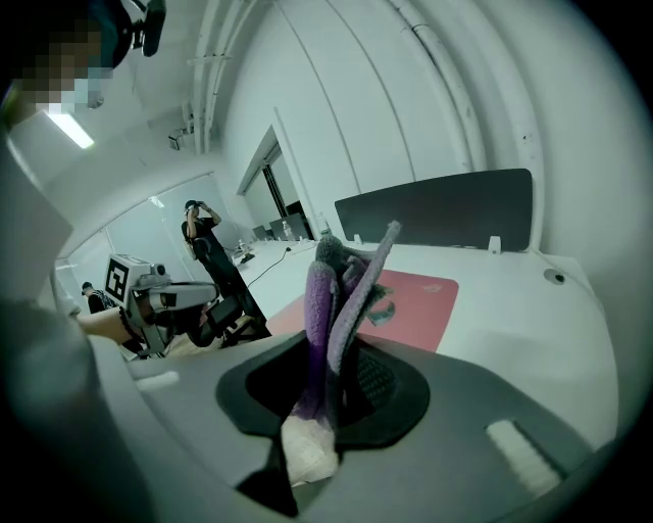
Q1. Tell me the distance from the camera to the purple cloth seen at (330, 297).
A1. 9.1 centimetres

Q2. If I'm looking through this camera, how far away is the spot at (267, 225)?
A2. 244.7 centimetres

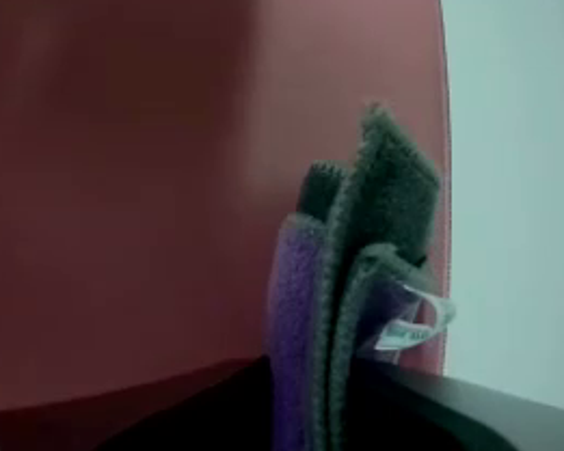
Q3. Tell me the distance from the camera to the spot at (437, 158).
A3. 15.7 centimetres

Q4. If I'm looking through this camera, how far away is the spot at (143, 134)?
A4. 12.7 centimetres

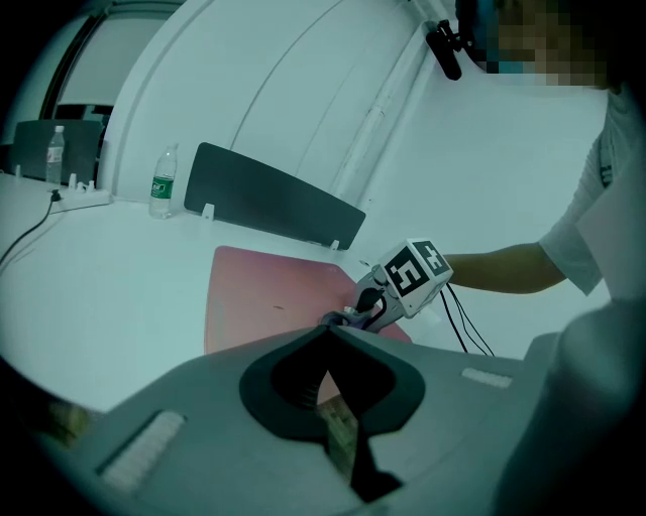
Q5. Tell me the distance from the camera to the dark divider panel seen at (272, 197).
A5. 55.4 centimetres

Q6. If I'm looking through this camera, how far away is the spot at (332, 195)?
A6. 74.1 centimetres

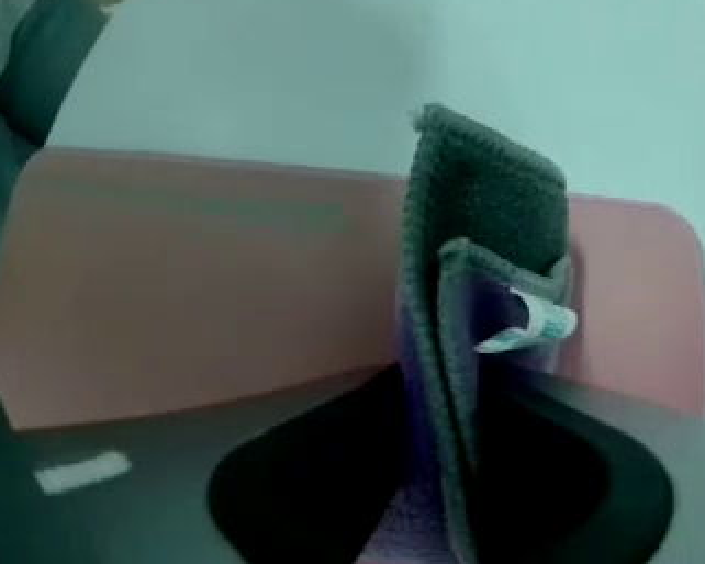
Q7. Tell me the distance from the camera to the spot at (576, 141).
A7. 12.4 centimetres

Q8. If I'm looking through this camera, how far away is the spot at (332, 334)?
A8. 13.8 centimetres

